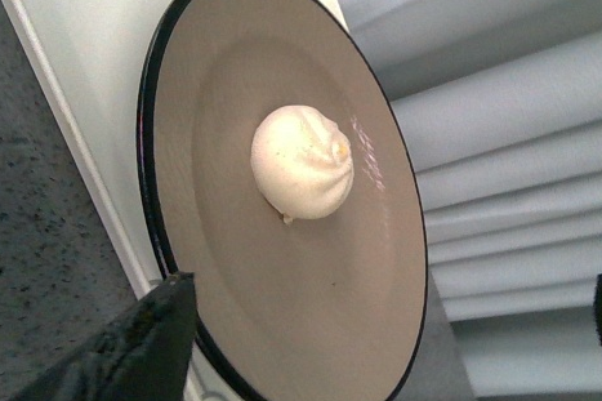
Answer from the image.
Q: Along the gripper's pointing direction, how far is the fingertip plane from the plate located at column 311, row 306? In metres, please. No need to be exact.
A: Around 0.11 metres.
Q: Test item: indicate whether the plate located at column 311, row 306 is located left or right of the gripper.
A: Left.
